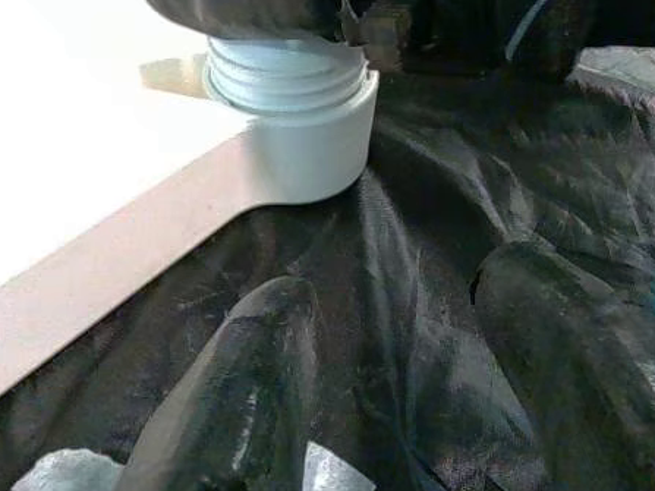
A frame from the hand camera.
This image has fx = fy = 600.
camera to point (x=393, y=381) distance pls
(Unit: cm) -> 12.6 cm
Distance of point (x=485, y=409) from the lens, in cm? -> 12.2 cm
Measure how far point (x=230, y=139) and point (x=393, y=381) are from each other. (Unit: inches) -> 2.6 in
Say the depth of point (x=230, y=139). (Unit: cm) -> 13.8 cm
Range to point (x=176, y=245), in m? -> 0.142 m
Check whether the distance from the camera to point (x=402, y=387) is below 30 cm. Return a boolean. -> true
